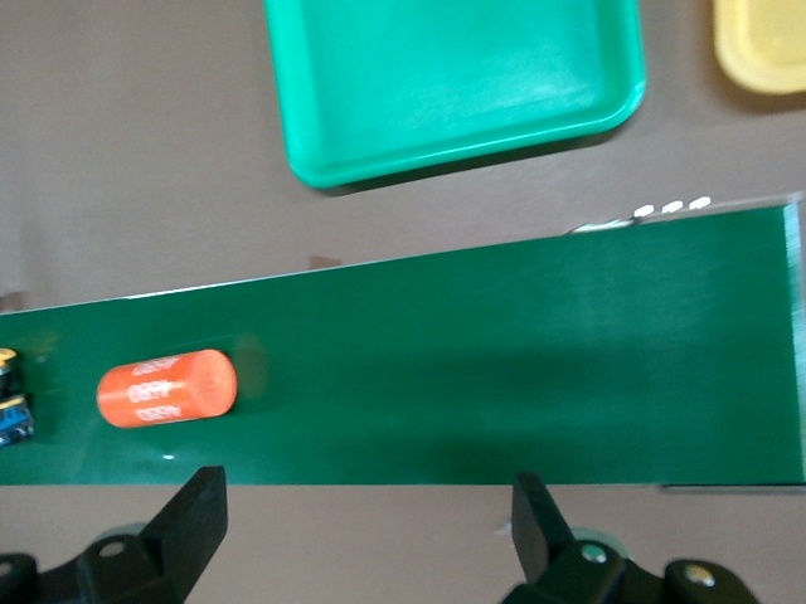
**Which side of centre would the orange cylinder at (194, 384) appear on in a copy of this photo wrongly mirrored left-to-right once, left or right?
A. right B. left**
A

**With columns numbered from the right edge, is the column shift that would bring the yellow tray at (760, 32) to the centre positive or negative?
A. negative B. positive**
B

